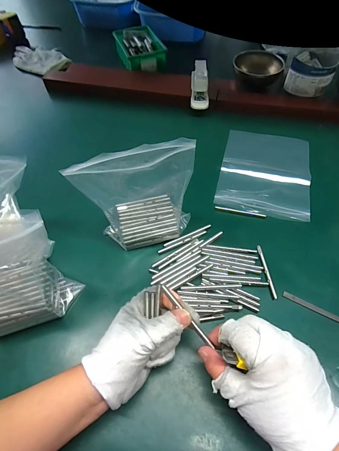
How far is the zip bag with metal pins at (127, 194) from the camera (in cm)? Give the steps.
Opposite edges: (59, 171), (192, 171)
Physical size ≈ 17.2 cm
Apparent size = 192 − 59 = 133 px
Focal length ≈ 270 px
Distance from the camera = focal length × physical size / apparent size = 270 × 17.2 / 133 = 34.9 cm
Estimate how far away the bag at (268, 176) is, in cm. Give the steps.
Opposite edges: (219, 170), (310, 184)
Physical size ≈ 16.2 cm
Apparent size = √((310 − 219)² + (184 − 170)²) = 92 px
Distance from the camera = focal length × physical size / apparent size = 270 × 16.2 / 92 = 47.5 cm
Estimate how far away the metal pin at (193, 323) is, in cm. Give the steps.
Opposite edges: (160, 284), (215, 349)
Physical size ≈ 8.4 cm
Apparent size = √((215 − 160)² + (349 − 284)²) = 85 px
Distance from the camera = focal length × physical size / apparent size = 270 × 8.4 / 85 = 26.7 cm
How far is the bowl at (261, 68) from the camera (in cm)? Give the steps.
Opposite edges: (232, 65), (284, 65)
Physical size ≈ 11.9 cm
Apparent size = 284 − 232 = 52 px
Distance from the camera = focal length × physical size / apparent size = 270 × 11.9 / 52 = 61.8 cm
